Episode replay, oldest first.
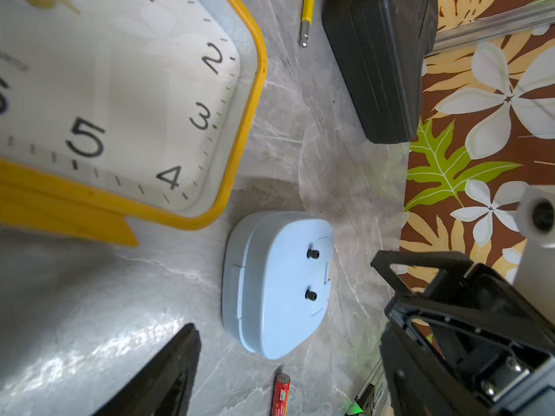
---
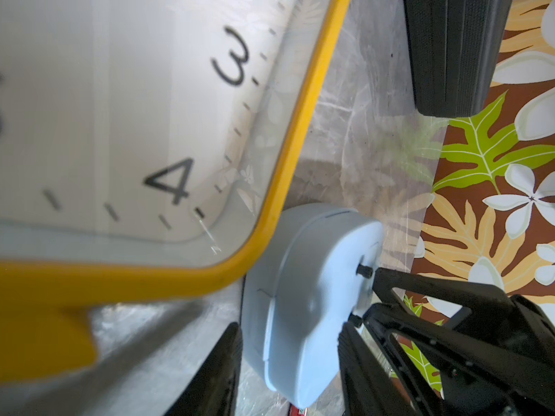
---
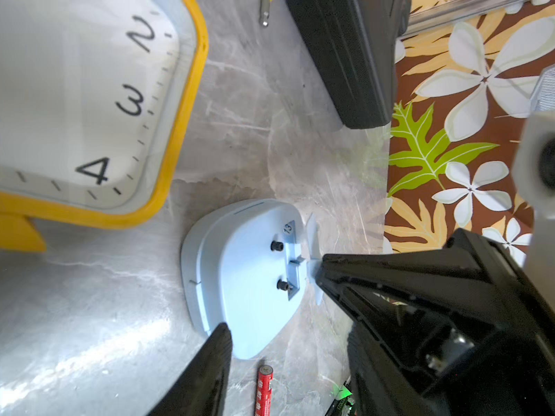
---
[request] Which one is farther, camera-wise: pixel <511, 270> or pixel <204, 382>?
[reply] pixel <511, 270>
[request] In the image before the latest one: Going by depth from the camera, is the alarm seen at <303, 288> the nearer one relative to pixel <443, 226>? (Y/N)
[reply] Y.
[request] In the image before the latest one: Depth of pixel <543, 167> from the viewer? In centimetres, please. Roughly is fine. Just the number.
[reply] 44
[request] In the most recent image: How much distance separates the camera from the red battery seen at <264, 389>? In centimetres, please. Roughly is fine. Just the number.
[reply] 21
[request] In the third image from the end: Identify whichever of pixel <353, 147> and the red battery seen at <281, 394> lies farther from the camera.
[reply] pixel <353, 147>
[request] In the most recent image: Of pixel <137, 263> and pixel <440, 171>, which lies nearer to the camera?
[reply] pixel <137, 263>
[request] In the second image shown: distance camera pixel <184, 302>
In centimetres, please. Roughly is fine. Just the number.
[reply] 9
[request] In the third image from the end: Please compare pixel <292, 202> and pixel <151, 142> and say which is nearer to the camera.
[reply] pixel <151, 142>
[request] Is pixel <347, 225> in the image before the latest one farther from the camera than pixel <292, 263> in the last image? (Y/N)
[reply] N.
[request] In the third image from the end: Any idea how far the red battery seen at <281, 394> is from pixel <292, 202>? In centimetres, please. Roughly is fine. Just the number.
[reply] 16
